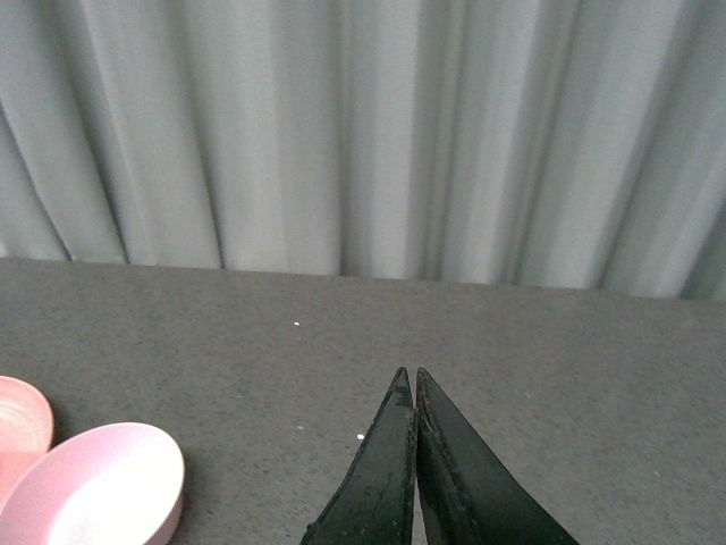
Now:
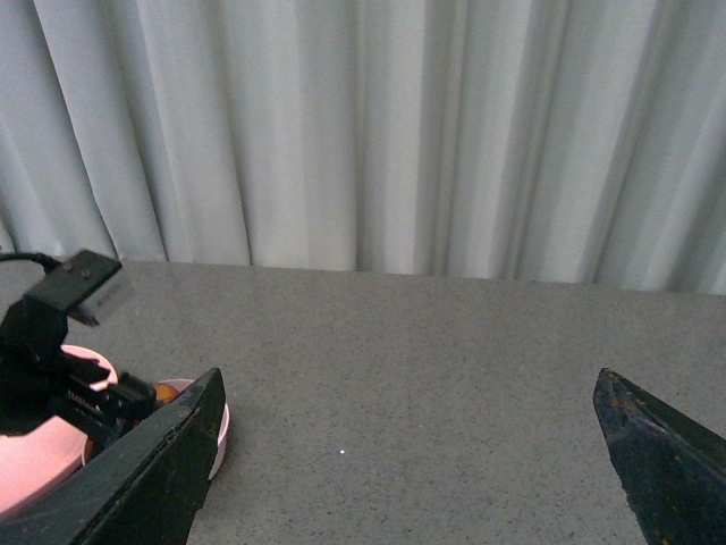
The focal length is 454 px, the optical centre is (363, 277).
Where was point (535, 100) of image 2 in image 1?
[545, 84]
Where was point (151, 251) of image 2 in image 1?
[108, 252]
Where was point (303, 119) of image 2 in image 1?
[277, 104]
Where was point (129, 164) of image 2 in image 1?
[77, 154]
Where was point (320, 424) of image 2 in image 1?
[297, 470]
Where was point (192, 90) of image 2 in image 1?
[145, 67]
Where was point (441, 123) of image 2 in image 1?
[437, 109]
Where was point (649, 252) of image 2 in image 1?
[665, 256]
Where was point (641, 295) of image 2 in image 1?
[655, 303]
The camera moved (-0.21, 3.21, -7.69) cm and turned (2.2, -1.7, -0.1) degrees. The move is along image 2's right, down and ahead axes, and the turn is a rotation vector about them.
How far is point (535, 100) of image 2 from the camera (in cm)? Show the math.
In image 1: (545, 84)
Lens distortion: small
Corrected for the turn = (545, 84) rotated by (-2.2, 1.7, 0.1) degrees = (558, 102)
Disparity in x = 558 - 535 = 23 px
Pixels from centre = 558 - 363 = 195 px
Depth = (focal length × move right - pixels from centre × move ahead) / disparity = (454 × (-0.21) - 195 × (-7.69)) / 23 = (-95.34 - (-1499.55)) / 23 = 1404.21 / 23 = 61.1 cm
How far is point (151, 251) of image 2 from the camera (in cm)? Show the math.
In image 1: (108, 252)
Lens distortion: small
Corrected for the turn = (108, 252) rotated by (-2.2, 1.7, 0.1) degrees = (126, 269)
Disparity in x = 126 - 151 = -25 px
Pixels from centre = 126 - 363 = -237 px
Depth = (focal length × move right - pixels from centre × move ahead) / disparity = (454 × (-0.21) - (-237) × (-7.69)) / (-25) = (-95.34 - 1822.53) / (-25) = -1917.87 / (-25) = 76.7 cm
